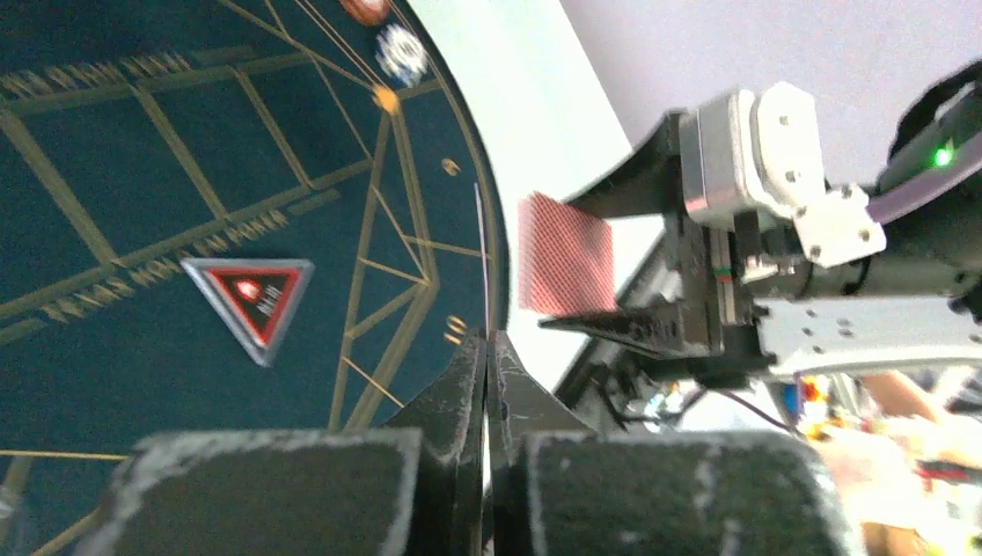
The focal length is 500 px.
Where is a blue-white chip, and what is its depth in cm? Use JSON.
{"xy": [400, 55], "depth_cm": 41.6}
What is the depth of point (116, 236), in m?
0.262
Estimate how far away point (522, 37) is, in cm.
58.3
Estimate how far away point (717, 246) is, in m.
0.216
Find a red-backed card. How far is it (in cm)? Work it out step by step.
Location: (564, 236)
Edges: (567, 205), (567, 314)
Size in the image = 314 − 205 = 109 px
Real size ≈ 6.4 cm
Distance = focal length × real size / size in the image = 500 × 6.4 / 109 = 29.4 cm
